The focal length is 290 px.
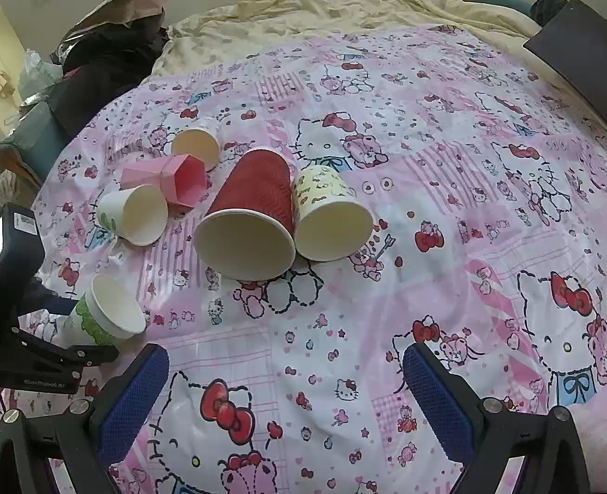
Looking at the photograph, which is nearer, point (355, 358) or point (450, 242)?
point (355, 358)

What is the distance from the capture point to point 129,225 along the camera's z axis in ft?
0.898

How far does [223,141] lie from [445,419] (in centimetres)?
42.7

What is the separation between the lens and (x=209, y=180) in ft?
1.187

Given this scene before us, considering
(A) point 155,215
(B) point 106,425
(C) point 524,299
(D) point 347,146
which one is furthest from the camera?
(D) point 347,146

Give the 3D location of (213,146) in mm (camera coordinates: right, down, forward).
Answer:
(-116, -134, 348)

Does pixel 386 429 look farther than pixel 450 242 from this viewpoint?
No

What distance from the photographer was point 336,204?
22.1 centimetres

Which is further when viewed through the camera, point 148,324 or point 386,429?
point 148,324

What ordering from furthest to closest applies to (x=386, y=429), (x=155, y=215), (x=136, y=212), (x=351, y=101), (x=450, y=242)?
(x=351, y=101)
(x=155, y=215)
(x=136, y=212)
(x=450, y=242)
(x=386, y=429)

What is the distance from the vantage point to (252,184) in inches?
9.40

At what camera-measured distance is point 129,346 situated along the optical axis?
23.7 cm

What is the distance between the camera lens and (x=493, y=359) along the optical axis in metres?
0.173

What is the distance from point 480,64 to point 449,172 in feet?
1.462

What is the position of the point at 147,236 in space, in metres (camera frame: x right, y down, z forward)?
(-0.183, -0.014, 0.301)

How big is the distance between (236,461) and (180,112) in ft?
1.878

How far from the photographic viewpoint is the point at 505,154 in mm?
288

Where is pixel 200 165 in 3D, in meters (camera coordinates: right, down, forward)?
(-0.130, -0.106, 0.338)

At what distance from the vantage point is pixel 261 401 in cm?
19.5

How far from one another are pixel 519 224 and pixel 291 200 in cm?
23.5

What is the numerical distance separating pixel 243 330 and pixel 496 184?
1.005 ft

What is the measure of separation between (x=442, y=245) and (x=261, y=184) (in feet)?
0.562

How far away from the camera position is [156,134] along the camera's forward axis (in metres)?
0.448
